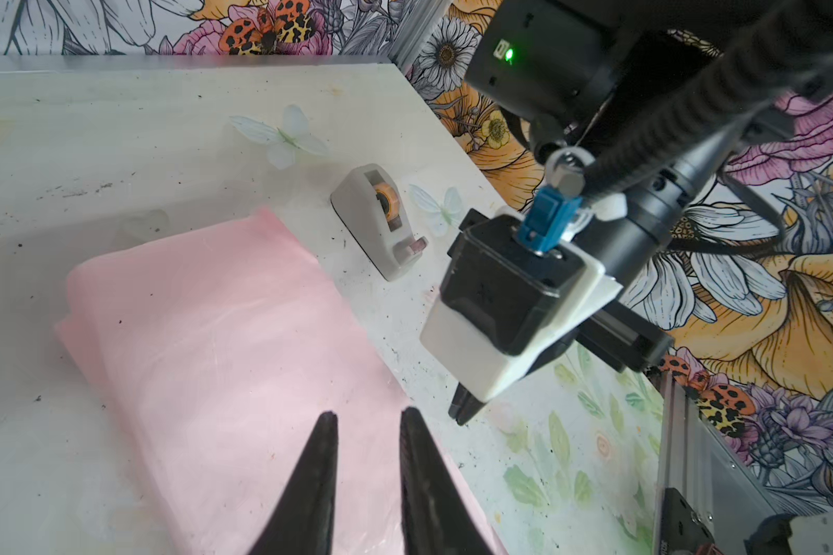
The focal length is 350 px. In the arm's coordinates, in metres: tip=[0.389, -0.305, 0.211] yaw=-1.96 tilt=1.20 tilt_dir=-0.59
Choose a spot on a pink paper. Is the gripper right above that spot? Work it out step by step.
Pink paper: pixel (230, 342)
Where the gripper would land: (254, 485)
Error right in the image ≈ -0.028 m
Error up in the image ≈ 0.062 m
Image right, in the arm's axes = (cos(yaw), sin(yaw)) = (cos(-1.96), sin(-1.96)) = (-0.379, -0.925)
Image up, in the arm's axes = (-sin(yaw), cos(yaw)) = (0.925, -0.379)
Move = error right × image right + error up × image up = -0.028 × (-0.379, -0.925) + 0.062 × (0.925, -0.379) = (0.068, 0.002) m
Goal = tip + move = (0.389, -0.305) + (0.068, 0.002) = (0.457, -0.303) m
Distance to move = √(0.068² + 0.002²) = 0.068 m
Lined up (within 0.02 m)? 0.068 ≥ 0.02, so no
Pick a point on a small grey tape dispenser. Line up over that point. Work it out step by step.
Small grey tape dispenser: pixel (384, 222)
Where the gripper would land: (254, 485)
Error right in the image ≈ 0.102 m
Error up in the image ≈ 0.229 m
Image right, in the arm's axes = (cos(yaw), sin(yaw)) = (cos(-1.96), sin(-1.96)) = (-0.379, -0.925)
Image up, in the arm's axes = (-sin(yaw), cos(yaw)) = (0.925, -0.379)
Move = error right × image right + error up × image up = 0.102 × (-0.379, -0.925) + 0.229 × (0.925, -0.379) = (0.173, -0.181) m
Goal = tip + move = (0.389, -0.305) + (0.173, -0.181) = (0.562, -0.486) m
Distance to move = √(0.173² + (-0.181)²) = 0.250 m
Lined up before the move (within 0.02 m)? 0.250 ≥ 0.02, so no
